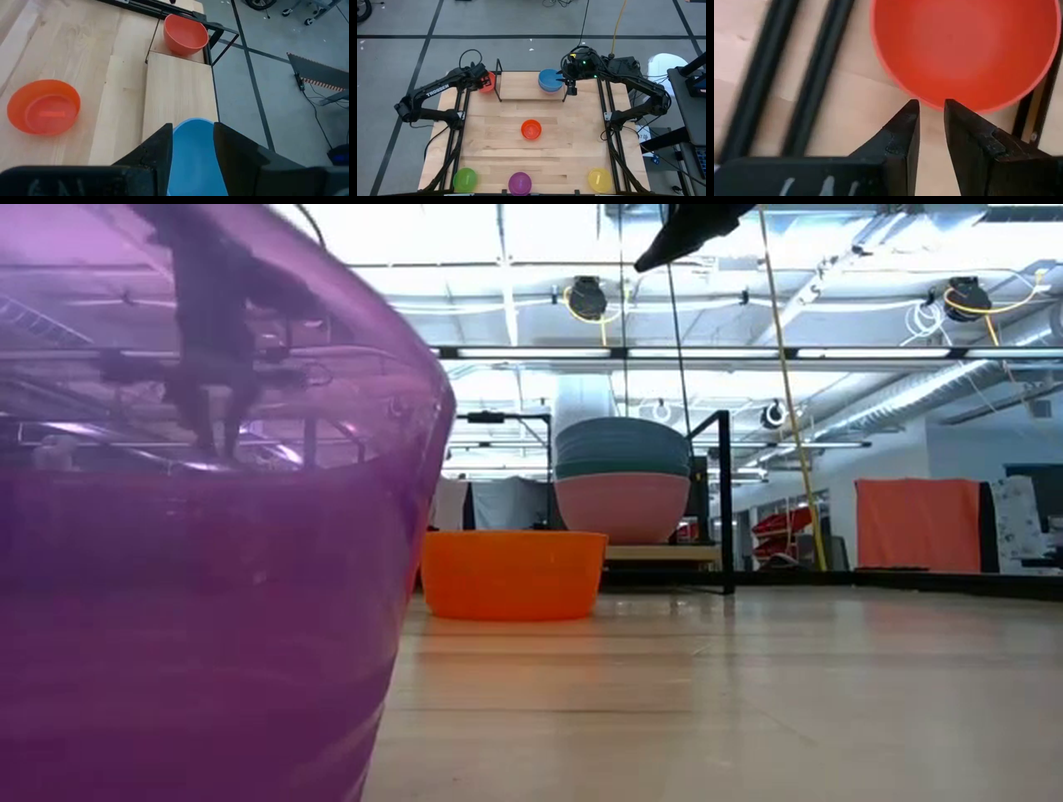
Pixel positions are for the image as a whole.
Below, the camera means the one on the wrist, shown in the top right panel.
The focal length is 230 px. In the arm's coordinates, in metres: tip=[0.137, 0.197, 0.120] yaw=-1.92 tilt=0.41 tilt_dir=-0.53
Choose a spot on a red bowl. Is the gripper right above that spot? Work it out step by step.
Red bowl: pixel (967, 24)
Spot straight below the gripper: (915, 99)
Gap right in the picture ≈ 0.050 m
Gap up in the picture ≈ 0.070 m
Picture right, in the arm's axes = (cos(yaw), sin(yaw)) = (cos(-1.92), sin(-1.92)) = (-0.342, -0.940)
Picture up, in the arm's axes = (-sin(yaw), cos(yaw)) = (0.940, -0.342)
Move = gap right × picture right + gap up × picture up = 0.050 × (-0.342, -0.940) + 0.070 × (0.940, -0.342) = (0.049, -0.071) m
Target = tip + move = (0.137, 0.197) + (0.049, -0.071) = (0.186, 0.126) m
Distance to move = √(0.049² + (-0.071)²) = 0.086 m
Lined up (within 0.02 m)? 0.086 ≥ 0.02, so no
